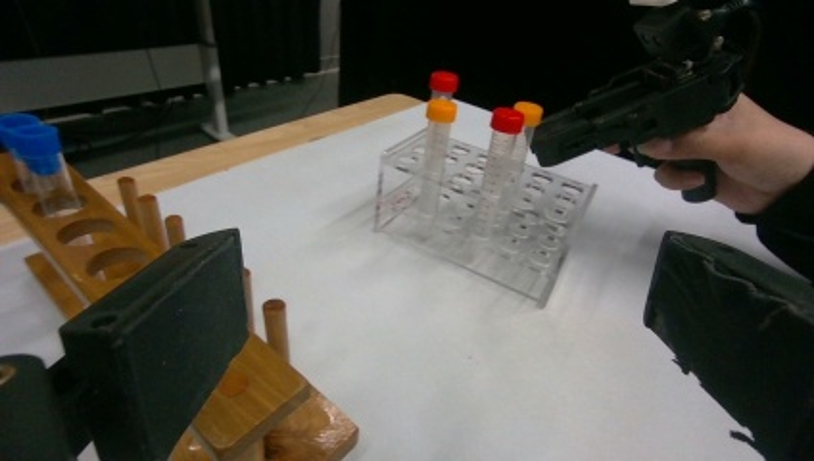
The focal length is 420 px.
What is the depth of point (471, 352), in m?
0.27
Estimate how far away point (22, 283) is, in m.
0.27
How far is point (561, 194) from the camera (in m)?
0.31
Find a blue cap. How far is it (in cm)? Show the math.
Position in the image: (35, 139)
Endpoints: (31, 126), (44, 176)
Apparent size = sqrt((44 - 31)^2 + (176 - 126)^2) = 52 px
Physical size ≈ 2.3 cm
Distance from the camera = focal length * physical size / apparent size = 420 * 2.3 / 52 = 18.6 cm
